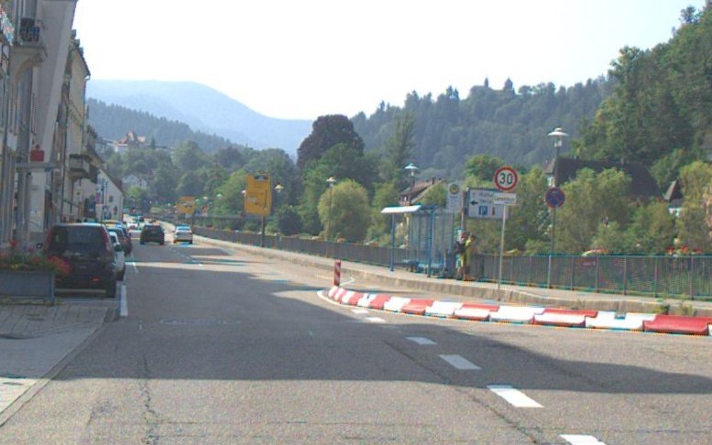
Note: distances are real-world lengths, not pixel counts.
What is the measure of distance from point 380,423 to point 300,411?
0.74m

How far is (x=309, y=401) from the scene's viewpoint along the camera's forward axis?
39.6ft

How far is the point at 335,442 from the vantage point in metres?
9.93

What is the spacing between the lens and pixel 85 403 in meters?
11.8

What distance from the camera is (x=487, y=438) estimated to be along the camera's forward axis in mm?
10447

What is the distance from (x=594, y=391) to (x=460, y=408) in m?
1.92

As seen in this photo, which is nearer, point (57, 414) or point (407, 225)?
point (57, 414)

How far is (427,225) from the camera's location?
59.5 meters

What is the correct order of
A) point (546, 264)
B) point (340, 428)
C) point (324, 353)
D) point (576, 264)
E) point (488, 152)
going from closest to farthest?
point (340, 428)
point (324, 353)
point (488, 152)
point (576, 264)
point (546, 264)

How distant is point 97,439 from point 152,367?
15.2 ft

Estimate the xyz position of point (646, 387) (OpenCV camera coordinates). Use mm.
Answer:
(2565, 1410, 13631)

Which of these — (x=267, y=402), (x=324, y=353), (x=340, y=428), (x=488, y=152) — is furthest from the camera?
(x=488, y=152)

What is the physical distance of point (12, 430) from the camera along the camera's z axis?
10.4 metres

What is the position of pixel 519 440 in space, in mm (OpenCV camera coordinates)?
(1101, 1423, 10339)

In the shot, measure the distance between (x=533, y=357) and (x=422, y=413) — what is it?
5.05 m

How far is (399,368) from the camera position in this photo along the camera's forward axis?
14.9 meters

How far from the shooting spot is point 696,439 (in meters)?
10.7

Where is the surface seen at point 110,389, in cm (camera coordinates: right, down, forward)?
(-212, 138, 1263)

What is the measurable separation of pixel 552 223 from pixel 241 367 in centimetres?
2930

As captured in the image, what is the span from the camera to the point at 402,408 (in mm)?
11832

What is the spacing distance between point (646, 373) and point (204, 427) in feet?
19.1

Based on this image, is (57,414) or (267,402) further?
(267,402)

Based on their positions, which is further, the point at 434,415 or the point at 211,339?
the point at 211,339
